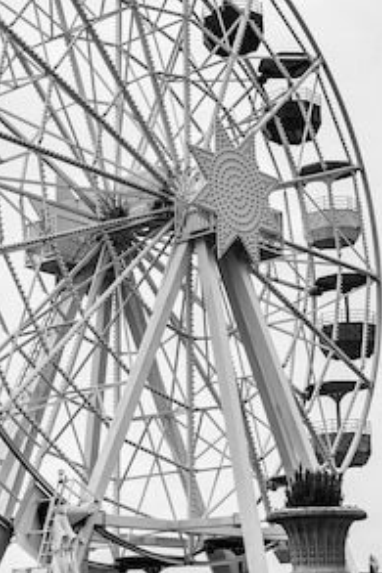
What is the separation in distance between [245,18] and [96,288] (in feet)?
25.6

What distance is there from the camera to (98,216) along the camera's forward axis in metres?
31.9

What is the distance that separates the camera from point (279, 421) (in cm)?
3275

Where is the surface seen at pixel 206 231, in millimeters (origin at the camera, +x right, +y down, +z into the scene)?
(322, -1137, 30974)

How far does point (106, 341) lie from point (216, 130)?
518 centimetres

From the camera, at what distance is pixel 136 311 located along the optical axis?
34.0m

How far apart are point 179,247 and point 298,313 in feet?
16.2

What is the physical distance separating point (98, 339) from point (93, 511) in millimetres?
4694

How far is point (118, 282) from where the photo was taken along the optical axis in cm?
3086

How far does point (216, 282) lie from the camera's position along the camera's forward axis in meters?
30.8

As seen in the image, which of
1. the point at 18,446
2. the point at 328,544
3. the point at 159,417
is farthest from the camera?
the point at 159,417

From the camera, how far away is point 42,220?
3085 centimetres

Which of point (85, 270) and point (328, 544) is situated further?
point (85, 270)

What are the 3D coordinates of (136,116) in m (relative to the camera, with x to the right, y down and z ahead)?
(-1.10, -3.41, 29.86)

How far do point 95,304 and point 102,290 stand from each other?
324cm

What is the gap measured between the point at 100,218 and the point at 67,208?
1.11m

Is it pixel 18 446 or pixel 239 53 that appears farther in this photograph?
pixel 239 53

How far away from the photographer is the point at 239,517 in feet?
104

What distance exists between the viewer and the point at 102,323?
1318 inches

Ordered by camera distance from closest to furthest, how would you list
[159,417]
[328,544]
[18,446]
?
[328,544], [18,446], [159,417]

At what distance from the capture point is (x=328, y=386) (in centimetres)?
3681

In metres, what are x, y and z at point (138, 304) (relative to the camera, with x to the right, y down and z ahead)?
(-1.21, 0.40, 34.04)
